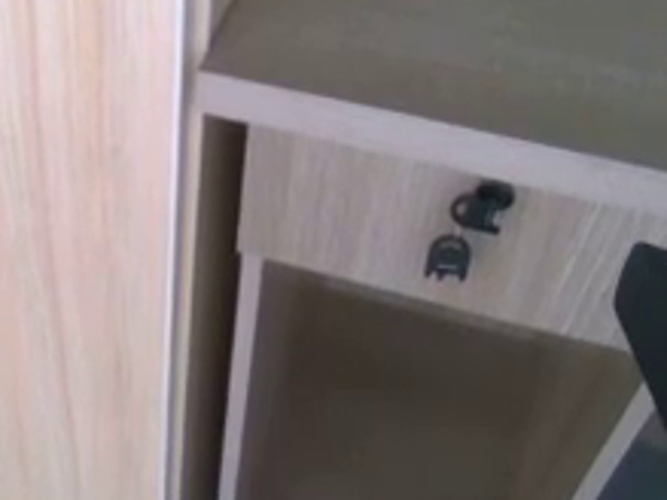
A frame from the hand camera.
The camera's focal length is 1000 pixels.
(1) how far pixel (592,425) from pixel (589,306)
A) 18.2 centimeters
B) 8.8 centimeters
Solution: A
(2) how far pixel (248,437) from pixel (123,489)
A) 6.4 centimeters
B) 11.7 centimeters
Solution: B
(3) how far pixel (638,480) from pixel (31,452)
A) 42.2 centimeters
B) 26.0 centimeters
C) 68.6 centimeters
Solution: C
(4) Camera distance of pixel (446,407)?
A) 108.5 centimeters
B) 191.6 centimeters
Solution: A
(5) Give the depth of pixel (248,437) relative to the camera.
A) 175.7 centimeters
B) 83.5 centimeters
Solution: B
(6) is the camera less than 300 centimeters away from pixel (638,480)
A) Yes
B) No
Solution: A
